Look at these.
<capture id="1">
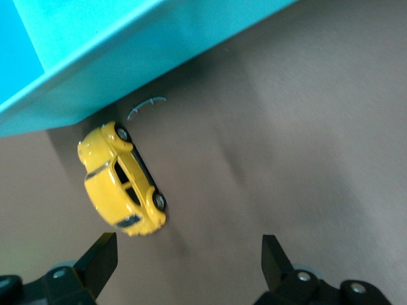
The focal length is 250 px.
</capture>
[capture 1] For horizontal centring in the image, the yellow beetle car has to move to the right.
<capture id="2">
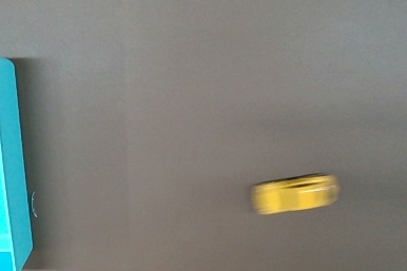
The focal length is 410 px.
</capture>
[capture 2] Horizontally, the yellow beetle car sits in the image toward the right.
